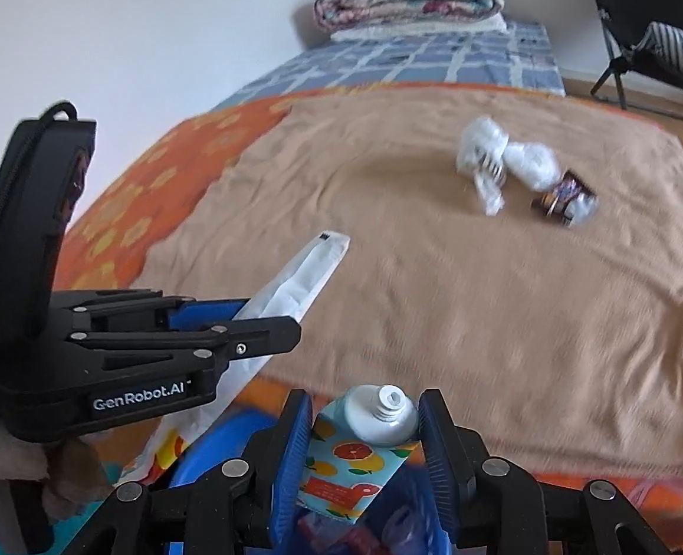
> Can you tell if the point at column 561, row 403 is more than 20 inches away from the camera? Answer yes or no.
No
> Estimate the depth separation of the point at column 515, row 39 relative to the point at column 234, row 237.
~22 inches
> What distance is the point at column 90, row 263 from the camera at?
~20 inches
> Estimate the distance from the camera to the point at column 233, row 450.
~12 inches
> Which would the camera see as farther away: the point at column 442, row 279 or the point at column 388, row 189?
The point at column 388, row 189
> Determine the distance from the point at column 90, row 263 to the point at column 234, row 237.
~13 inches
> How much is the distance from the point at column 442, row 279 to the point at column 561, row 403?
~5 inches
